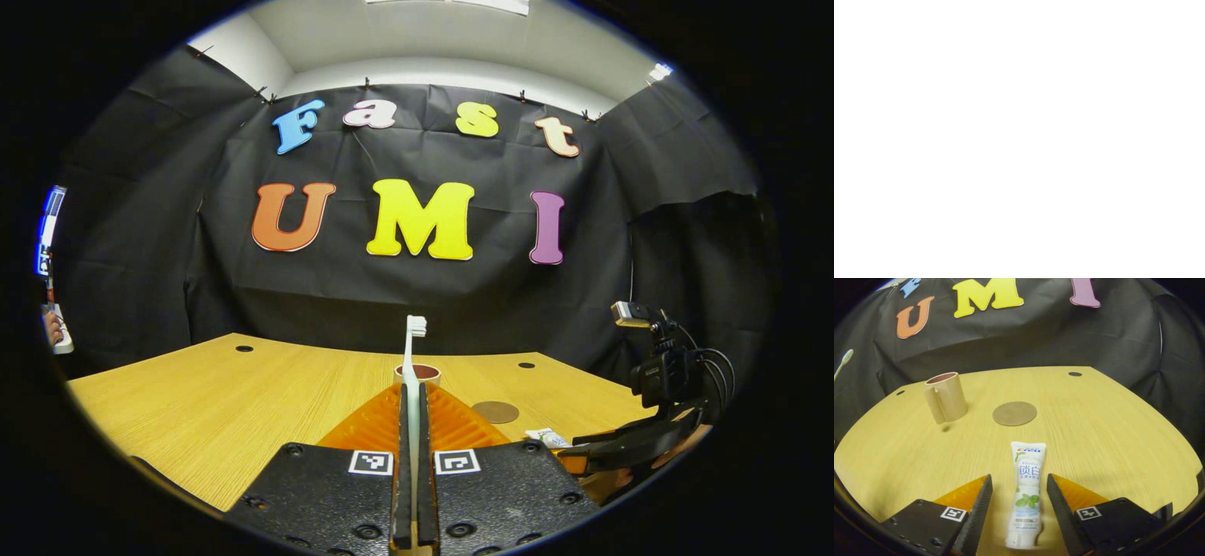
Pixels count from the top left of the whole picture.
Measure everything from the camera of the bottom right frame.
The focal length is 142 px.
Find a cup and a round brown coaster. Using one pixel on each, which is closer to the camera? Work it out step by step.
Cup: at (945, 396), depth ≈ 24.4 cm
Round brown coaster: at (1014, 413), depth ≈ 28.4 cm
Comparison: 24.4 < 28.4
Closer to the camera: cup
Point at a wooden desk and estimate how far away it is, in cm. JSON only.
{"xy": [1112, 427], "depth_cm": 21.7}
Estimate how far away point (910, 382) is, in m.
0.632
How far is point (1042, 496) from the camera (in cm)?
12.8
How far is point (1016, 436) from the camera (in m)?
0.224
